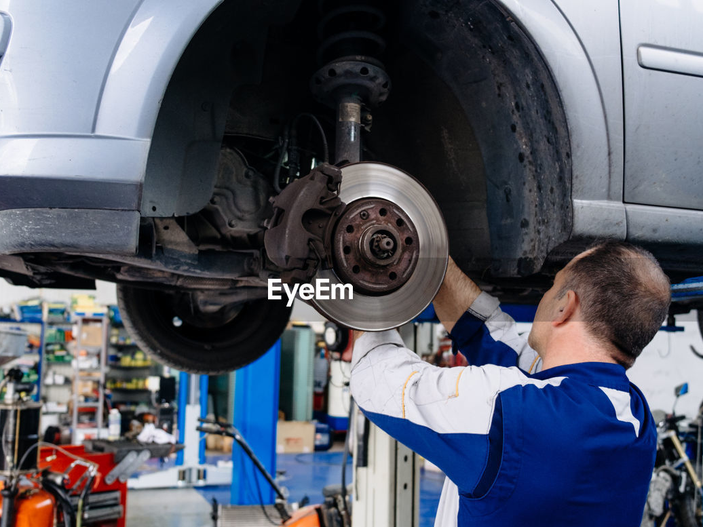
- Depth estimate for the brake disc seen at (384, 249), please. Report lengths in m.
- about 1.353 m
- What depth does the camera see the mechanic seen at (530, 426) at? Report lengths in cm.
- about 119.3 cm
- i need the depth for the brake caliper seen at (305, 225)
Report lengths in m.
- about 1.302 m
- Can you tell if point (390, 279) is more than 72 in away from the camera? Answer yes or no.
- no
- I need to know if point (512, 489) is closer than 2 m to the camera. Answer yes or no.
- yes
